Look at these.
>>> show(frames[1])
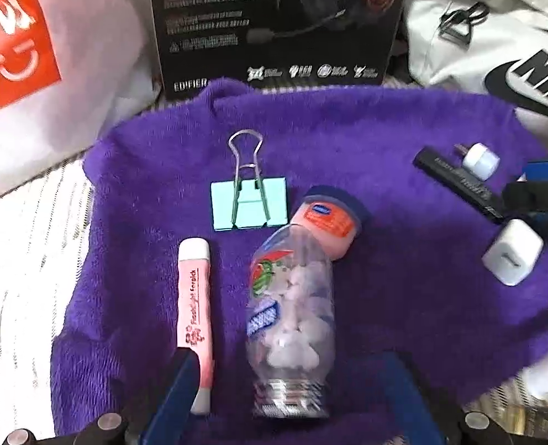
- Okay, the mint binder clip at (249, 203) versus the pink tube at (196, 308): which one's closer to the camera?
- The pink tube.
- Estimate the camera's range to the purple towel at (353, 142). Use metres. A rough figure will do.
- 0.24 m.
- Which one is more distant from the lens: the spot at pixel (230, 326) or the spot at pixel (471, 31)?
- The spot at pixel (471, 31).
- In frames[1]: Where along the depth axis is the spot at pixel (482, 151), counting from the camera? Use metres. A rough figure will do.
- 0.22 m.
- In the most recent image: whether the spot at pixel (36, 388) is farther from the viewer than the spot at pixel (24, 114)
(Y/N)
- N.
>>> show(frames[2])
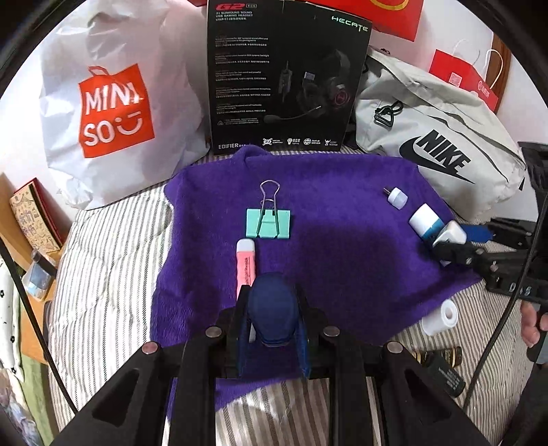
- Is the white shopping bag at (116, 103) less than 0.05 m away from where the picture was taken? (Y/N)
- N.
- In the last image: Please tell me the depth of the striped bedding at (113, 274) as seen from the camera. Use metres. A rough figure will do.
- 0.17 m.
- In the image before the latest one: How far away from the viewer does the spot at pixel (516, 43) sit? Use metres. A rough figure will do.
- 0.22 m.
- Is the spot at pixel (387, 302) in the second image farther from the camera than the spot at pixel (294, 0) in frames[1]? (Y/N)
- N.
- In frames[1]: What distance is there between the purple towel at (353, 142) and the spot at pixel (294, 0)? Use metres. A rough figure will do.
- 0.13 m.
